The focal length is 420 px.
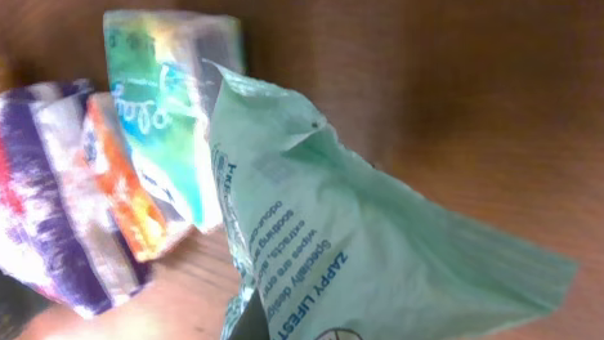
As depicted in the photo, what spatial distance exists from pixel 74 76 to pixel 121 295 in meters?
0.140

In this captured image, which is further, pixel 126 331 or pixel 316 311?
pixel 126 331

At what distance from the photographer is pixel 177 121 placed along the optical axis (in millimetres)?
133

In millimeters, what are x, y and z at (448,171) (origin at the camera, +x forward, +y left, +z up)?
(106, -37, 0)

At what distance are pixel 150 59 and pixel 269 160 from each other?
0.067m

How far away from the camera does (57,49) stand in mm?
269

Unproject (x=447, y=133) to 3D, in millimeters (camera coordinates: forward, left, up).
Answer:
(103, -36, 9)

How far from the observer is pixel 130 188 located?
0.189 metres

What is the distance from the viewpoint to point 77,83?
0.231 m

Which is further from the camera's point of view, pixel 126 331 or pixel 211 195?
pixel 126 331

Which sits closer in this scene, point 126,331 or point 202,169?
point 202,169

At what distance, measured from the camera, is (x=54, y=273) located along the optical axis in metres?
0.233

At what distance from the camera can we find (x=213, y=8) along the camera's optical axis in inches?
5.79

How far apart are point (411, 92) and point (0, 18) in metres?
0.367

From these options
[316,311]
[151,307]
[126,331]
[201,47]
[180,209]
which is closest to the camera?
[316,311]

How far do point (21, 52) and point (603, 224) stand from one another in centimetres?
38.4

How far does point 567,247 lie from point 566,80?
3.8 centimetres

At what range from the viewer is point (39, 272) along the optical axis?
0.242 m

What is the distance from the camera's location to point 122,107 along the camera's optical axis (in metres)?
0.146

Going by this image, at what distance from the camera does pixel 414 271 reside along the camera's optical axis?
0.226 ft

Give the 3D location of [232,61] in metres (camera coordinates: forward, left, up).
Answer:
(0.133, 0.022, 0.035)

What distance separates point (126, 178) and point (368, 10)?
0.134 metres

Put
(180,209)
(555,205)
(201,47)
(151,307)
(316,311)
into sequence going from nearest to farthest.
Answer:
(316,311) → (555,205) → (201,47) → (180,209) → (151,307)
